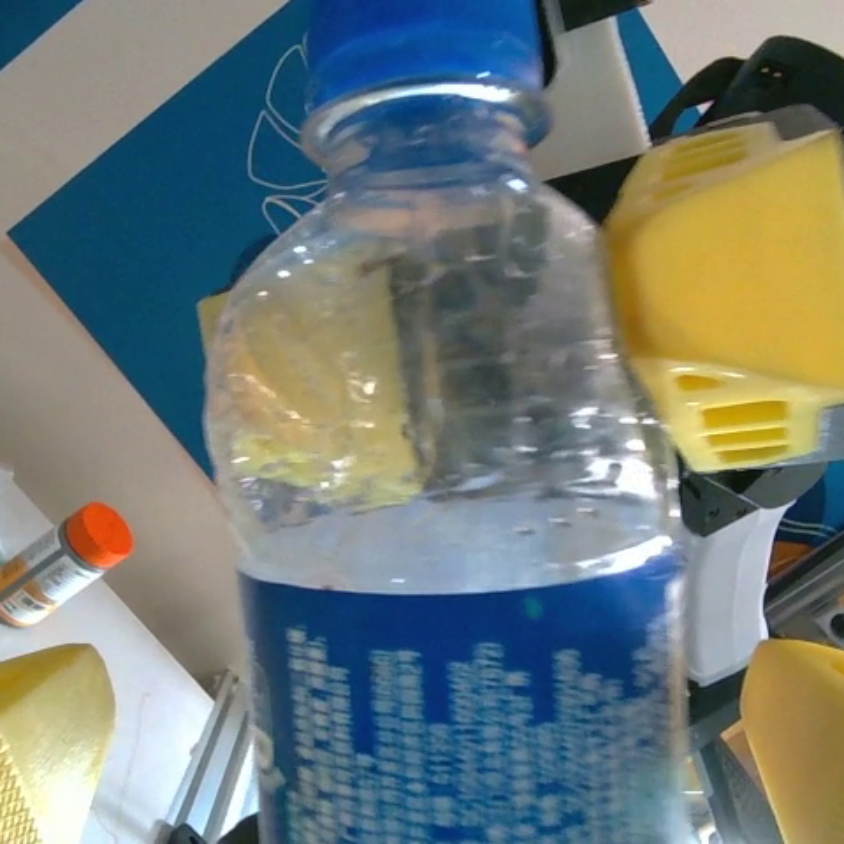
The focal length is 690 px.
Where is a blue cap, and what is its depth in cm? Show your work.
Location: (364, 43)
Opposite edges: (308, 54), (540, 54)
Apparent span = 540 - 308 = 232 px
Physical span: about 2.8 cm
Distance = focal length * physical span / apparent span = 690 * 2.8 / 232 = 8.3 cm
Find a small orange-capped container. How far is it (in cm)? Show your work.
Location: (90, 544)
Opposite edges: (38, 541), (76, 593)
Apparent span = sqrt((76 - 38)^2 + (593 - 541)^2) = 64 px
Physical span: about 5.1 cm
Distance = focal length * physical span / apparent span = 690 * 5.1 / 64 = 55.0 cm
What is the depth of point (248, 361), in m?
0.075
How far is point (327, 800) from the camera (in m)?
0.071
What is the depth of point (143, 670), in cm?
64.6
